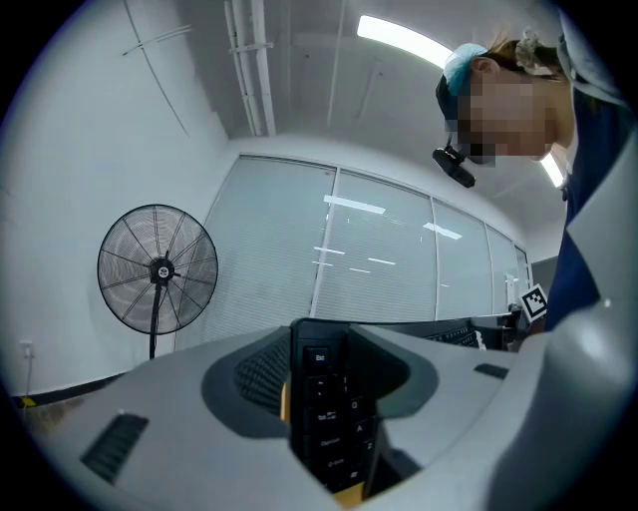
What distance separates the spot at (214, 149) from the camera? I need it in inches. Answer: roughly 45.6 in
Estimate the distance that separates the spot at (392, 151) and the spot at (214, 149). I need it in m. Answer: roughly 2.037 m
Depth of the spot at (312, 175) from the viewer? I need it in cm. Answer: roughly 133.9 cm
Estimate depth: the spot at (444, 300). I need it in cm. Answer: roughly 114.2 cm
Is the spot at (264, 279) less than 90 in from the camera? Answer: yes
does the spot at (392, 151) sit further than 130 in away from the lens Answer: no
